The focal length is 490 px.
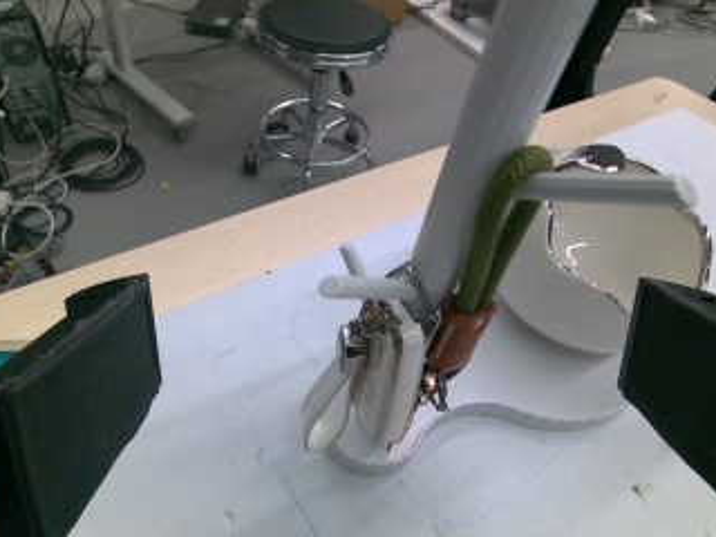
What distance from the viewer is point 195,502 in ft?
0.816

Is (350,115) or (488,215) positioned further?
(350,115)

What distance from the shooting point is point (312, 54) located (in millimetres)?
1061

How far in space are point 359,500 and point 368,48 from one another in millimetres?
1030

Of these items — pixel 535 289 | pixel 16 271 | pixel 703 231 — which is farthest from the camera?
pixel 16 271

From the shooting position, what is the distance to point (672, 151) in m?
0.560

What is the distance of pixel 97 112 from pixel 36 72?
0.238m

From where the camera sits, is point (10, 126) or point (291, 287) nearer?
point (291, 287)

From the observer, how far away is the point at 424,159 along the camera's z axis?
1.673 feet

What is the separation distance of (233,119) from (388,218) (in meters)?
1.331

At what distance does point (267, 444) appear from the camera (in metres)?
0.274

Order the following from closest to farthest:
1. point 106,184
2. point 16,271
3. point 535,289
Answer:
point 535,289
point 16,271
point 106,184

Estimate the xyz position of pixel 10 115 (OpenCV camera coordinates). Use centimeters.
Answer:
(-96.4, -42.5, 130.0)

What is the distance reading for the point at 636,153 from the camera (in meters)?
0.546

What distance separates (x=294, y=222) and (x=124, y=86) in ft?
5.071

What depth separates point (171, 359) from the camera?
299 mm

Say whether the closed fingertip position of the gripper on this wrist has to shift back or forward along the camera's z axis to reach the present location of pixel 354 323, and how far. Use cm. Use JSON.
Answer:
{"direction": "forward", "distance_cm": 8.2}

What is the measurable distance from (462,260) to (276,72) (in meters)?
1.887

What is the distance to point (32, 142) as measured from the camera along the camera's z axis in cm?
137.4

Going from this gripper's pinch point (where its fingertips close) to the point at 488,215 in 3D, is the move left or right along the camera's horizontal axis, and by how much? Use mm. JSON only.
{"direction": "right", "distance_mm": 32}

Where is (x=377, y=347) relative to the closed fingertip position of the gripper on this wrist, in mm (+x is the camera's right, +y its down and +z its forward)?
(2, 23, 72)

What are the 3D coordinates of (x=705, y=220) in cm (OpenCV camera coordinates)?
(33.6, -4.6, 47.8)

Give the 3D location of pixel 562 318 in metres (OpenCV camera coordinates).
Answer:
(0.119, 0.029, 0.288)

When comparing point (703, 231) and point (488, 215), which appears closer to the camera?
point (488, 215)

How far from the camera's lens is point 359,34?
3.610ft

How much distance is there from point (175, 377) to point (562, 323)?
9.24 inches

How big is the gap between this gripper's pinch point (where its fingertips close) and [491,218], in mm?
47
